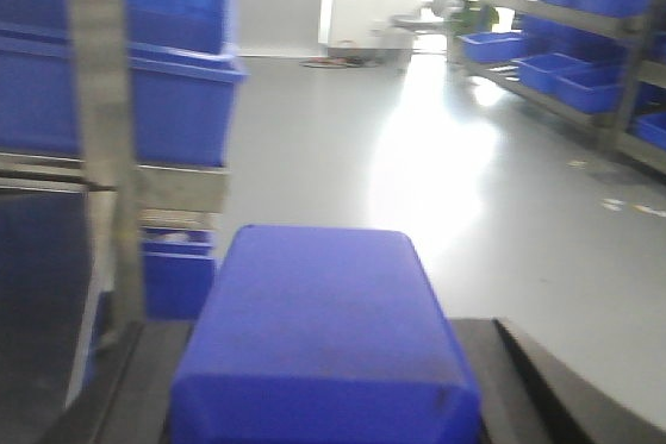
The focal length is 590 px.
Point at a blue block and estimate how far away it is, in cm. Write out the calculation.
Pixel: (324, 349)
Opposite edges: (180, 364), (467, 364)
Size in the image = 467 - 180 = 287 px
Actual size ≈ 3.8 cm
Distance = focal length * actual size / size in the image = 590 * 3.8 / 287 = 7.8 cm
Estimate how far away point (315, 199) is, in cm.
253.4
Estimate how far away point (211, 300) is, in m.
0.093
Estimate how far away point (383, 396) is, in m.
0.073
